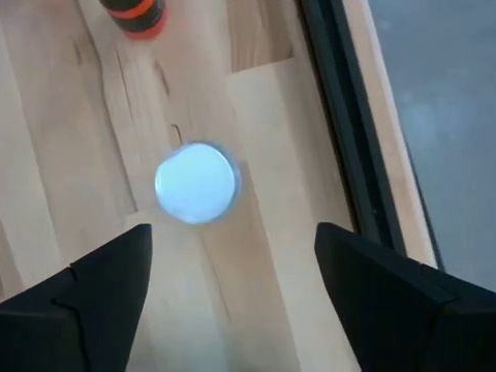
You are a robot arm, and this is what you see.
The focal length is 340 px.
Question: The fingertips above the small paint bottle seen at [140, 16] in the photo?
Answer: no

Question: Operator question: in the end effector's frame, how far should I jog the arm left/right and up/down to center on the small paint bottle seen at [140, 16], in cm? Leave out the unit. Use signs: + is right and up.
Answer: (-4.9, 7.7)

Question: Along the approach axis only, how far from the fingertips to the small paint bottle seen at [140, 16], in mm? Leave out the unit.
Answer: 105

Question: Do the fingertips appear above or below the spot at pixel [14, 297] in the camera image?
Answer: above

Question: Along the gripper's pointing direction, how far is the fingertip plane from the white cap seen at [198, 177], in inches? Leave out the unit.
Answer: 0.3

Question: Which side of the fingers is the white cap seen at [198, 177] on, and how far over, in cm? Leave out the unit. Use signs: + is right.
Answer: -1.4

